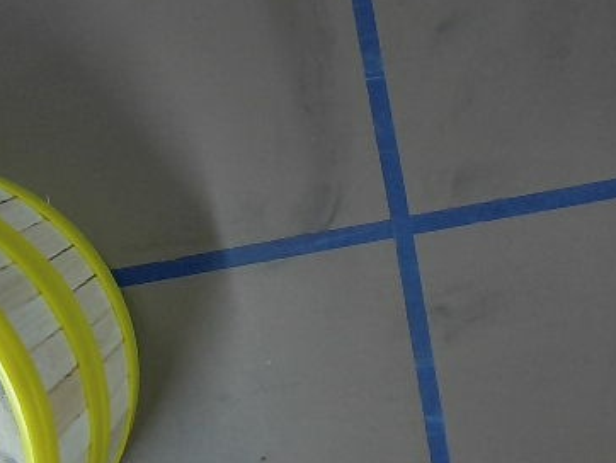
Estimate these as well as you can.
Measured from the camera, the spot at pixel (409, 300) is 0.402 meters away.
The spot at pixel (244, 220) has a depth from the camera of 0.399 meters.
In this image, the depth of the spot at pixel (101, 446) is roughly 0.345 meters.
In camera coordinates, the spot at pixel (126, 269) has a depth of 0.404 meters.
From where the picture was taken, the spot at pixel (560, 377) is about 0.406 meters away.
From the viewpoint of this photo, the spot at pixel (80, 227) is 0.402 meters away.
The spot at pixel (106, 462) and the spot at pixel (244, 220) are 0.129 meters apart.
